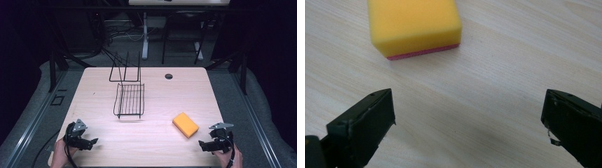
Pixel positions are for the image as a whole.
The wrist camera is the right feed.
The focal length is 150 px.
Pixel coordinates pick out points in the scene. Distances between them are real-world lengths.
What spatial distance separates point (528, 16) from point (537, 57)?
0.150ft

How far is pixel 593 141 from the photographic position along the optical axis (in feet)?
0.198

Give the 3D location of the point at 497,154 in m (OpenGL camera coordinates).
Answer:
(0.037, -0.058, -0.124)

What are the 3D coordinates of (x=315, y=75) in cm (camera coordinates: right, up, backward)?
(-12.5, 0.7, -13.7)

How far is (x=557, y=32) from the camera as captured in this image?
0.154 m

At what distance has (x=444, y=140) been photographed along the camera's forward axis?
0.126 metres

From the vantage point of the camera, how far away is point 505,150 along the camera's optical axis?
0.125 metres

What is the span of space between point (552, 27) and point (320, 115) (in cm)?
23.3

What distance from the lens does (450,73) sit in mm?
141

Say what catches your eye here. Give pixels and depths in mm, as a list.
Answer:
- yellow sponge (413, 24): 114 mm

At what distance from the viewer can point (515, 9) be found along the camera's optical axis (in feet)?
0.524

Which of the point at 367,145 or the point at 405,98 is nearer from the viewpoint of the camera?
the point at 367,145

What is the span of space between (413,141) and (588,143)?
0.365ft

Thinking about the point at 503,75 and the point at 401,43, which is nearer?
the point at 401,43

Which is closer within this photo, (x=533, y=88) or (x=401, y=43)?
(x=401, y=43)

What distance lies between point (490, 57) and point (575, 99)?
8.3 cm

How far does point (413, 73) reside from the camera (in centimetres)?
14.0

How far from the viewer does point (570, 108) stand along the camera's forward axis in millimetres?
69
